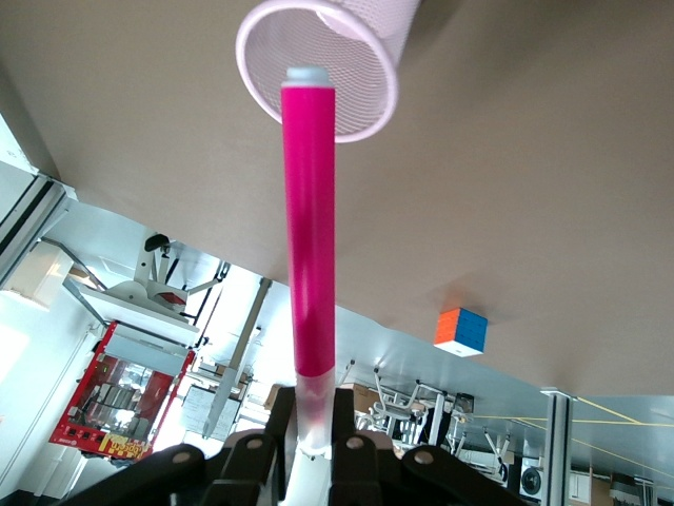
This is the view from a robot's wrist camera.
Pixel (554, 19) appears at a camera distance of 245 millimetres.
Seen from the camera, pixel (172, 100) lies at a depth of 408 millimetres.
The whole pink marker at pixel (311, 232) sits 118 millimetres from the camera.
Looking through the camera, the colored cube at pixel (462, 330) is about 658 millimetres away.
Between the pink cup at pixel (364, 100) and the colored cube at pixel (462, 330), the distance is 498 millimetres.
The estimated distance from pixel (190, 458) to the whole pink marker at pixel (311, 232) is 70 millimetres.
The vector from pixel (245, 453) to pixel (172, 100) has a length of 391 millimetres.
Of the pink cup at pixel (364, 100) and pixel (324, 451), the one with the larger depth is the pink cup at pixel (364, 100).
